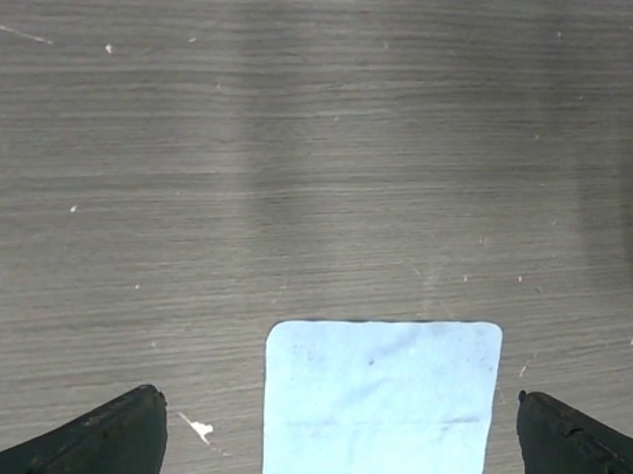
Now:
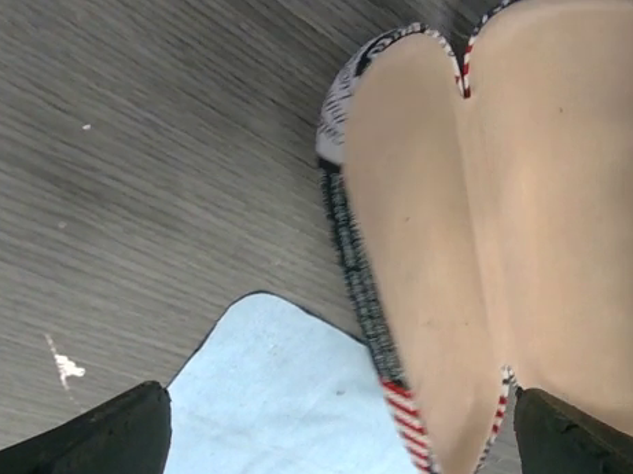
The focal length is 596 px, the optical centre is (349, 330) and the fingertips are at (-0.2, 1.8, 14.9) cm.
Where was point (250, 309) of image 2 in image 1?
[277, 337]
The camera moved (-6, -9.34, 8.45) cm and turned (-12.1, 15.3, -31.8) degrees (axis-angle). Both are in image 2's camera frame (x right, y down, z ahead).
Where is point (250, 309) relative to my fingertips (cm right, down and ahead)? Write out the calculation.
Match in image 1: (277, 337)
Lens distortion: small
Without the rotation = (277, 337) rotated by (12.1, -15.3, 31.8) degrees = (154, 122)
Disparity in y = 122 - 309 = -187 px
Pixels from centre = 122 - 330 = -208 px
Depth = (focal length * move down - pixels from centre * move ahead) / disparity = (596 * (-9.34) - (-208) * 8.45) / (-187) = (-5566.64 - (-1757.6)) / (-187) = -3809.04 / (-187) = 20.4 cm
Right of the camera = (x - centre x) * depth / focal length = (250 - 349) * 20.4 / 596 = -3.4 cm
Down from the camera = (y - centre y) * depth / focal length = (309 - 330) * 20.4 / 596 = -0.7 cm
Offset = (right, down, depth) - fingertips = (-3.4, -0.7, 20.4) - (-0.2, 1.8, 14.9) = (-3.2, -2.5, 5.5) cm
If I closed now, would that point be between the fingertips? no
